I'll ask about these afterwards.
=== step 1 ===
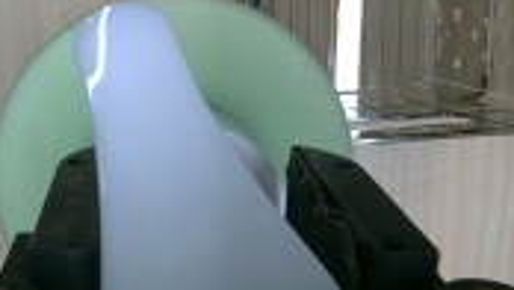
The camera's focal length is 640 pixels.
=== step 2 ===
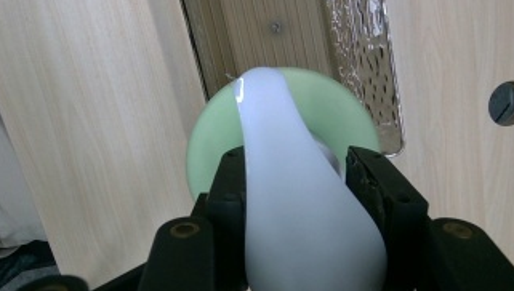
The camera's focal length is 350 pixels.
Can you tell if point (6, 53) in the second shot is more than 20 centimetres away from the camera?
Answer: yes
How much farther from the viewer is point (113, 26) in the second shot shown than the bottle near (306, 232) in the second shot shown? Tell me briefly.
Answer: 25.8 centimetres.
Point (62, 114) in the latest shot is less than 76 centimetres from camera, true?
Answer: yes
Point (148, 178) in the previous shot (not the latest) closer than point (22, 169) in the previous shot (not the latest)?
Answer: yes
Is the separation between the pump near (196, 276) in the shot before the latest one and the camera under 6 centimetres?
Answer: no
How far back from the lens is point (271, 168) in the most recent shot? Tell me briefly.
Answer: I'd estimate 8.6 centimetres.
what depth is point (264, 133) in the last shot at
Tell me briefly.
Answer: It's 9.5 centimetres away.
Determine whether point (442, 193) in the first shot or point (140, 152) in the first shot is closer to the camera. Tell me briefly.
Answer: Looks like point (140, 152) in the first shot.
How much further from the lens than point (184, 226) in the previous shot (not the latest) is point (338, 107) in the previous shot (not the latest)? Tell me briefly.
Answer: 6.8 centimetres behind.
